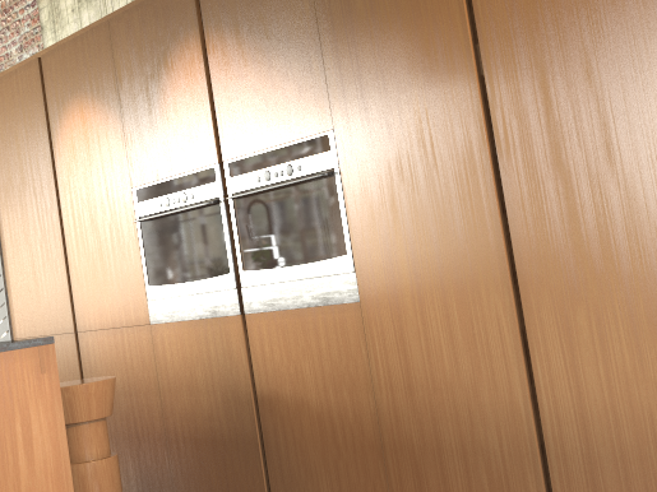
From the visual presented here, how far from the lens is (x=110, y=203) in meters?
6.68

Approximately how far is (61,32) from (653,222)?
5679 mm

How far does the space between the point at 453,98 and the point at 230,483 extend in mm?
2546

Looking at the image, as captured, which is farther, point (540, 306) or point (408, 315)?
point (408, 315)

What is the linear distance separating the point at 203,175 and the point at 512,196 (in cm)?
203

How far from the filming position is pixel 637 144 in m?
4.05

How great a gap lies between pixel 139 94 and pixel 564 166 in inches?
113

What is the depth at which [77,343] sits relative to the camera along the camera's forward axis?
23.5ft

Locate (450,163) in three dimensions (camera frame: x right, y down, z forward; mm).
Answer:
(499, -339, 4688)

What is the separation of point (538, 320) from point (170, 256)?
8.18ft

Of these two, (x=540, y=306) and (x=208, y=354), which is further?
(x=208, y=354)

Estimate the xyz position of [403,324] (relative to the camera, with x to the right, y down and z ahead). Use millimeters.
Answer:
(323, 339, 4978)

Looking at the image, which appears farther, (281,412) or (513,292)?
(281,412)

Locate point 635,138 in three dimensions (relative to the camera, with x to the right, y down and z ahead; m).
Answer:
(1.07, -0.38, 4.05)

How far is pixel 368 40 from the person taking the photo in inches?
196

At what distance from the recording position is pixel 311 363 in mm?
5454

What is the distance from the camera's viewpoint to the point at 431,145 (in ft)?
15.6

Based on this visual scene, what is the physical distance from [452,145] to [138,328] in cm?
265

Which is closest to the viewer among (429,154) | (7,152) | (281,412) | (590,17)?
(590,17)

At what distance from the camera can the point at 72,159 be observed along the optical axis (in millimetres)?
6969

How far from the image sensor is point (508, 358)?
180 inches

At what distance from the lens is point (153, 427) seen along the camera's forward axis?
655 cm

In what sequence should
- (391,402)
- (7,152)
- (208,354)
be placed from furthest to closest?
(7,152)
(208,354)
(391,402)
